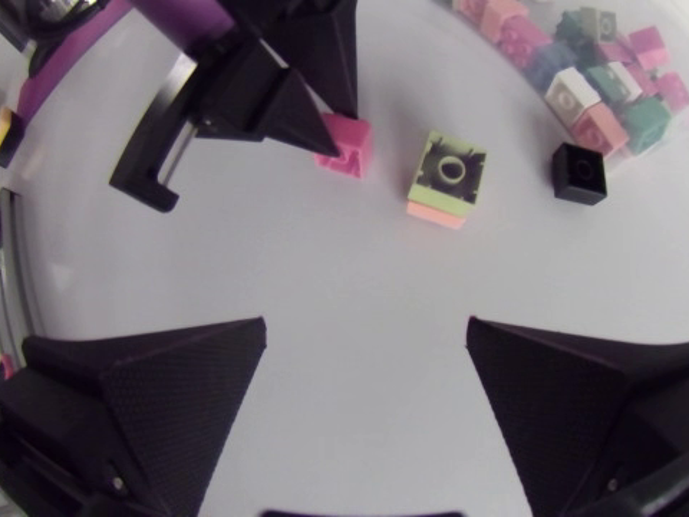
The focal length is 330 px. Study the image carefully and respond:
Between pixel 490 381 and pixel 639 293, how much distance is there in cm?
17.3

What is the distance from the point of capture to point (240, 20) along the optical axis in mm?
75

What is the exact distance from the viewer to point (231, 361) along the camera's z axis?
0.08 meters

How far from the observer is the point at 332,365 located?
0.18 m

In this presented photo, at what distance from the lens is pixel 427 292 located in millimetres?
178

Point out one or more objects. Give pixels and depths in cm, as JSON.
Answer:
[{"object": "black brick", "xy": [577, 170], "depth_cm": 15.7}]

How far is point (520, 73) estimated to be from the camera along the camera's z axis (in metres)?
0.20

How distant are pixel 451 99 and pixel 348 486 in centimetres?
26.1

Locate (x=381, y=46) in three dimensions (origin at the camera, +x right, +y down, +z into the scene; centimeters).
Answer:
(2.6, -16.5, 21.5)

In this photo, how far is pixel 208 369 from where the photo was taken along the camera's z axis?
6.9 cm

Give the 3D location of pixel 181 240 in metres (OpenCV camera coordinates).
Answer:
(-0.113, -0.011, 0.207)

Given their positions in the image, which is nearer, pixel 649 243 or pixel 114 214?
pixel 649 243

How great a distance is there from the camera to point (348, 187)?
0.643 feet

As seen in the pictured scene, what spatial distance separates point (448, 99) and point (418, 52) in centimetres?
5.2

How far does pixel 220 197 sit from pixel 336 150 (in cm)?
9.2

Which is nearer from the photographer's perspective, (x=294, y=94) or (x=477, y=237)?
(x=294, y=94)

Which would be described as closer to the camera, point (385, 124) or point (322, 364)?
point (322, 364)

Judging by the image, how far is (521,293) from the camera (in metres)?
0.17
